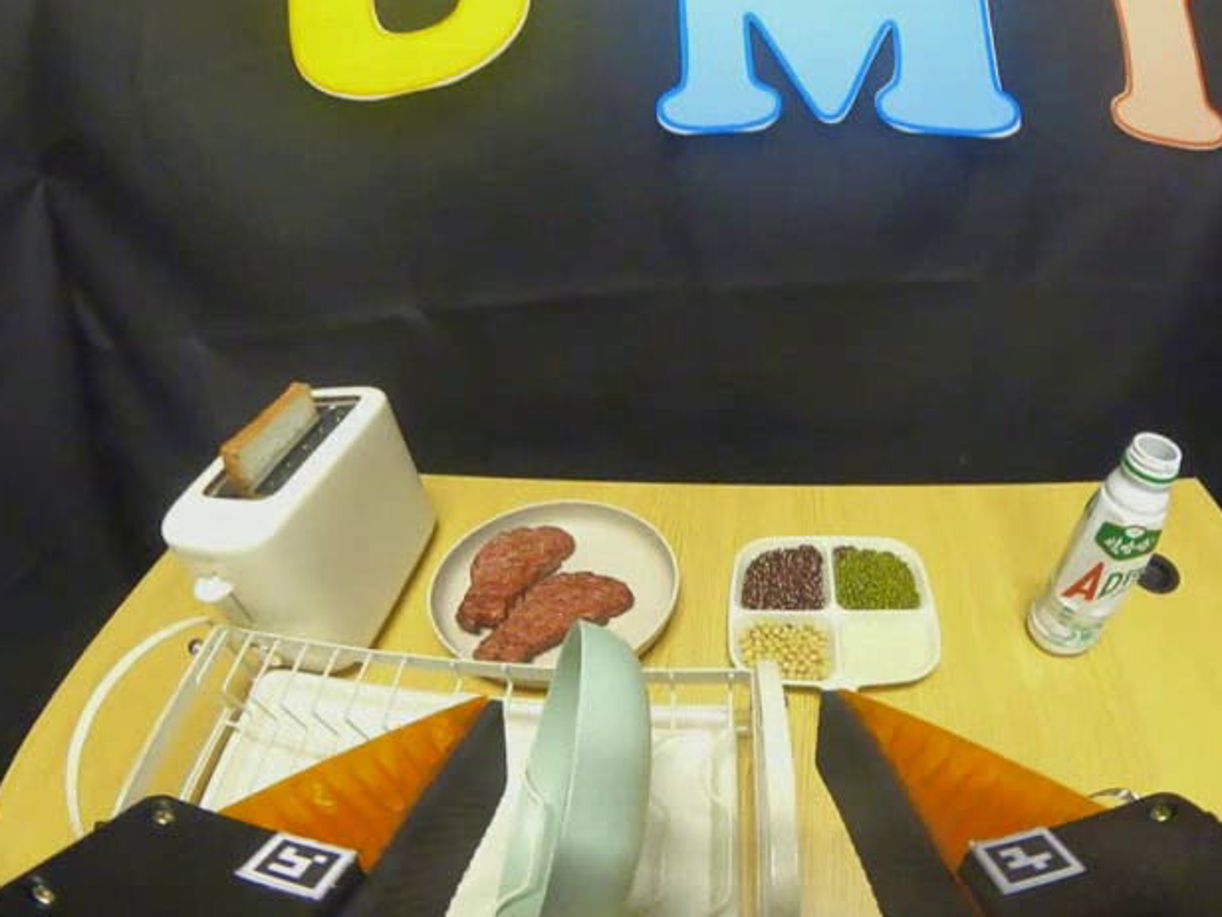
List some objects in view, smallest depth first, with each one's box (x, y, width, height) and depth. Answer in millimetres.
- white bottle: [1026, 433, 154, 222]; 337 mm
- bread slice: [220, 381, 97, 117]; 406 mm
- white toaster: [163, 387, 273, 260]; 408 mm
- white divided plate: [728, 536, 214, 155]; 430 mm
- brown meat piece: [474, 572, 161, 91]; 458 mm
- brown meat piece: [456, 526, 119, 107]; 523 mm
- white divided plate: [428, 500, 250, 159]; 547 mm

